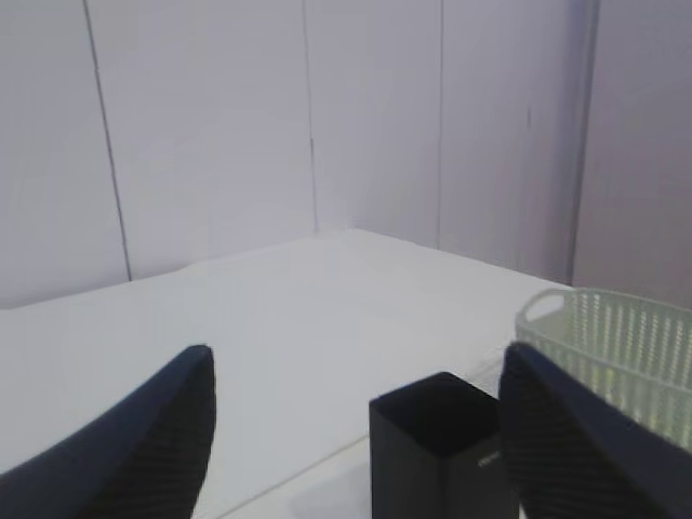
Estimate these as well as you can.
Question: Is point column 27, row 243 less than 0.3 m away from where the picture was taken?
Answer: No.

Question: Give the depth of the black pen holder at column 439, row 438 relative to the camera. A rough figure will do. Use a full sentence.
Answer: From the lens, the black pen holder at column 439, row 438 is about 0.33 m away.

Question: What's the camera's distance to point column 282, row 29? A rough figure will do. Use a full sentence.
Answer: The range from the camera to point column 282, row 29 is 0.98 m.

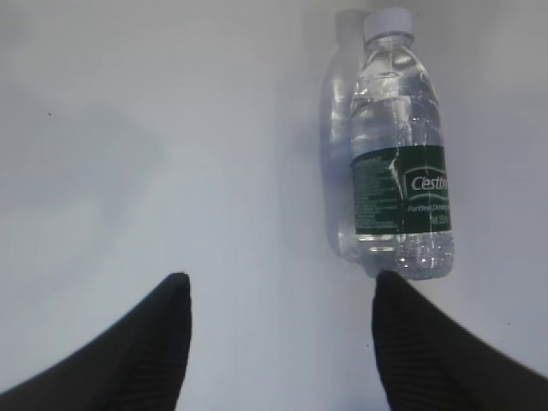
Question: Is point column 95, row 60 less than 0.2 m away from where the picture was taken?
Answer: No.

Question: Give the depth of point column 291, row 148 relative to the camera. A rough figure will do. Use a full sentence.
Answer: From the lens, point column 291, row 148 is about 0.31 m away.

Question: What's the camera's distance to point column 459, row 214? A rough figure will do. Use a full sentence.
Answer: The range from the camera to point column 459, row 214 is 0.32 m.

